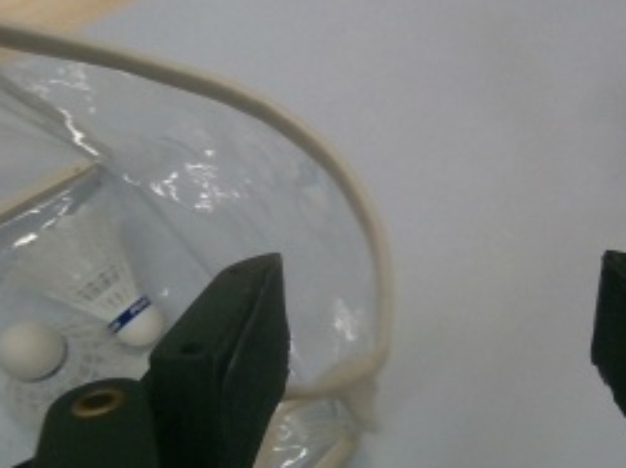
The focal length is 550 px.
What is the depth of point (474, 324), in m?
0.382
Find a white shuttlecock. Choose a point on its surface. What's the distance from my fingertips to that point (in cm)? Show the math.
Where the fingertips would meet: at (435, 294), depth ≈ 11.4 cm
White shuttlecock: at (73, 264), depth ≈ 31.2 cm
Ahead = object depth - fingertip depth = 31.2 - 11.4 = 19.8 cm
Right of the fingertips ≈ -19.2 cm
Down from the fingertips ≈ -0.4 cm
Straight-line distance = √(ahead² + right² + down²) = √(19.8² + (-19.2)² + (-0.4)²) = 27.6 cm
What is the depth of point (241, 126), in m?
0.385
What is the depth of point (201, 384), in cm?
6.6
